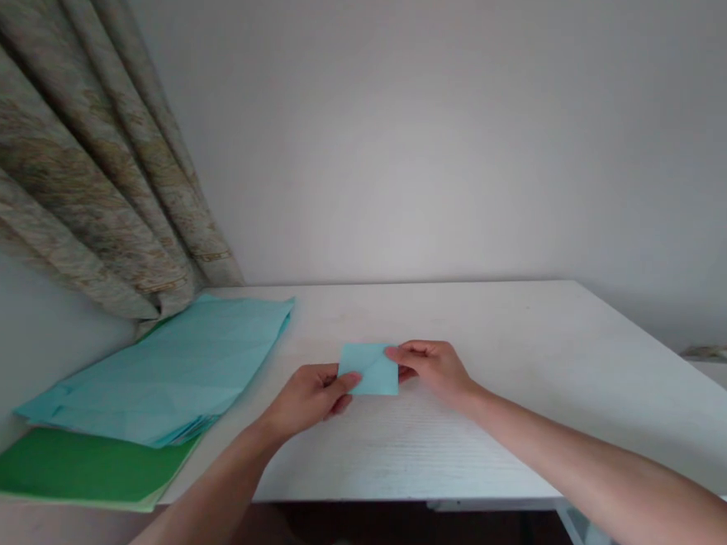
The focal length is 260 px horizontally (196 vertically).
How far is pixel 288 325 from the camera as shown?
48.9 centimetres

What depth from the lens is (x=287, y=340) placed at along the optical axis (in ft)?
1.466

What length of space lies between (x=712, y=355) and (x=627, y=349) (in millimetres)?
963

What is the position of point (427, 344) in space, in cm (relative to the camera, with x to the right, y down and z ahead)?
(8.5, 12.6, 33.2)

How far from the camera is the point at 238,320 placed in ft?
1.617

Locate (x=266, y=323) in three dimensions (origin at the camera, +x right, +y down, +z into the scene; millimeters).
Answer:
(-173, 123, 479)

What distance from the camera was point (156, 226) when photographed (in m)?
0.397

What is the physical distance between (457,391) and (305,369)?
0.577ft

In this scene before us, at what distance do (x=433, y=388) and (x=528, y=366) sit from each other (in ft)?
0.601

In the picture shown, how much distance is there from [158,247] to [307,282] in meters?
0.352

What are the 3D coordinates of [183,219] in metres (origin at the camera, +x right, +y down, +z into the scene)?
(-0.313, -0.124, 0.474)

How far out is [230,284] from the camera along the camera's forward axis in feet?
2.111

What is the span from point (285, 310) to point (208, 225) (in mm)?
258

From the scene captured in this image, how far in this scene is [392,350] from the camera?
338 millimetres

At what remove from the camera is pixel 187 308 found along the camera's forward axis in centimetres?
53.8

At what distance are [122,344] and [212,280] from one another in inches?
8.93

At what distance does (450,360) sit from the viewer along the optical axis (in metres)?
0.308

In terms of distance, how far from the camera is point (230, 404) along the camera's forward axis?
343mm
